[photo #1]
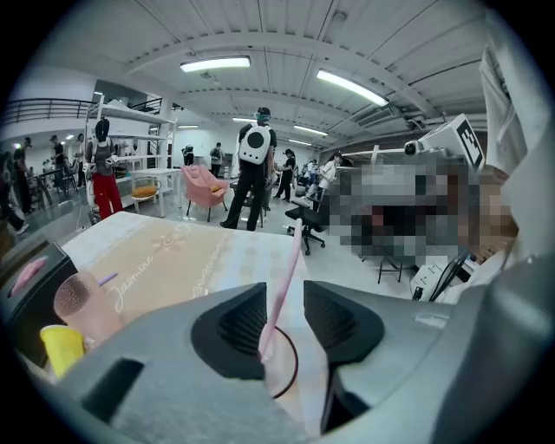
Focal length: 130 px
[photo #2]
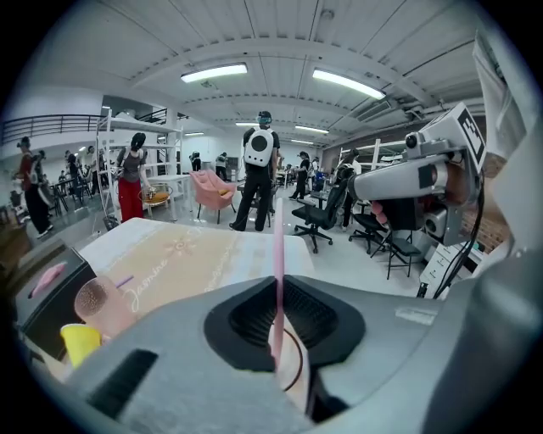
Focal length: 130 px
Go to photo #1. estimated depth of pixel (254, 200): 189 cm
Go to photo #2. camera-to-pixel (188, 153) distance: 471 cm
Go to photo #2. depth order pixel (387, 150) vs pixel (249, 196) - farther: Pixel (387, 150)
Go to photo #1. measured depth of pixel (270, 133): 150 cm
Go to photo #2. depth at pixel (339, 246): 195 cm
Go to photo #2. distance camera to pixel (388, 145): 198 cm
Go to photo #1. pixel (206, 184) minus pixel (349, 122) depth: -102 cm
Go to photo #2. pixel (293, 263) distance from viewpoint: 36 cm
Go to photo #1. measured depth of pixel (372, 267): 173 cm
